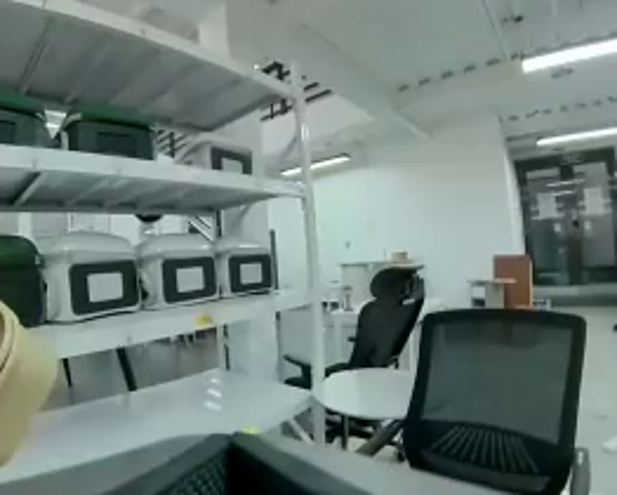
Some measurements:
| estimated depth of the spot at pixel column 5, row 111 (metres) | 0.662 |
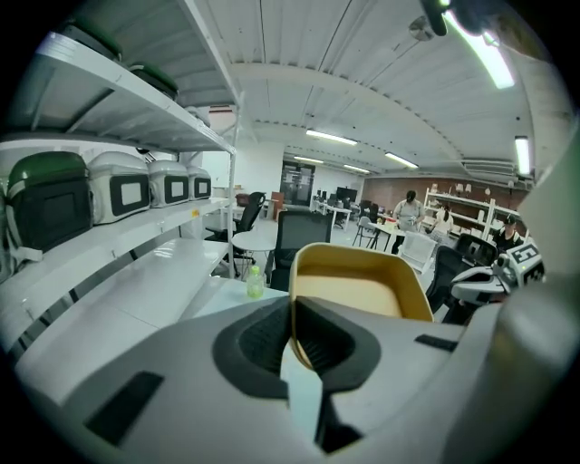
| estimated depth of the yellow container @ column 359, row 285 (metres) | 0.151 |
